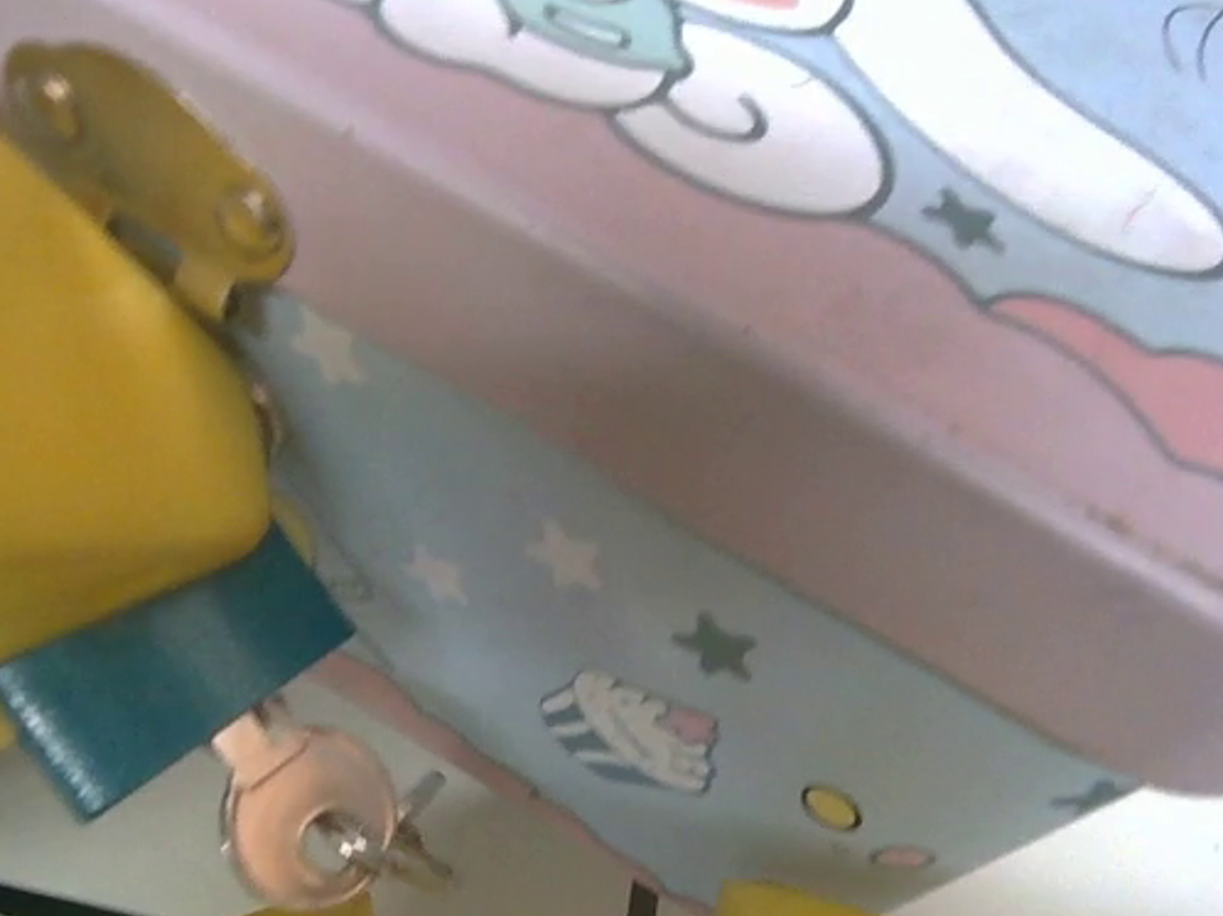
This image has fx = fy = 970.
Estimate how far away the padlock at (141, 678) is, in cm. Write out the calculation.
True size ≈ 2.4 cm
Edge pixels: (30, 753), (306, 569)
Size in pixels = sqrt((306 - 30)^2 + (753 - 569)^2) = 332 px
Depth = focal length * true size / size in pixels = 970 * 2.4 / 332 = 7.0 cm
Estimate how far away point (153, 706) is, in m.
0.067
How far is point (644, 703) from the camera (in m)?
0.092
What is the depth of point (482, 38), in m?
0.062
